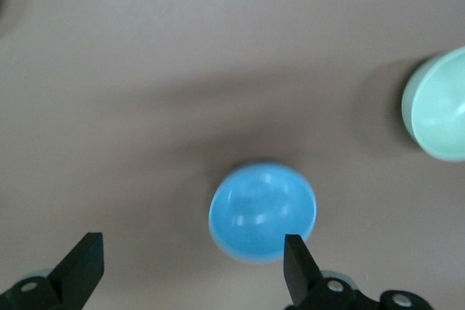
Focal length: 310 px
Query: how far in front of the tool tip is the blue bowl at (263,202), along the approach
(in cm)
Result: 25.7 cm
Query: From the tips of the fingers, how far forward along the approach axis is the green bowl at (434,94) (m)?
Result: 0.236 m
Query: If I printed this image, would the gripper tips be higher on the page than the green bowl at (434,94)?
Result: No
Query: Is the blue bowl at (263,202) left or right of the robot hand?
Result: Right
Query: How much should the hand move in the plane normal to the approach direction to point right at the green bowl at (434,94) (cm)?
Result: Right 29.4 cm; up 8.2 cm
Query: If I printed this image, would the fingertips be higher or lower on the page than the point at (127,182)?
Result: Lower
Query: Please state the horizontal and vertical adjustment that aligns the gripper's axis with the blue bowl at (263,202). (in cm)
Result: Right 7.8 cm; down 6.9 cm
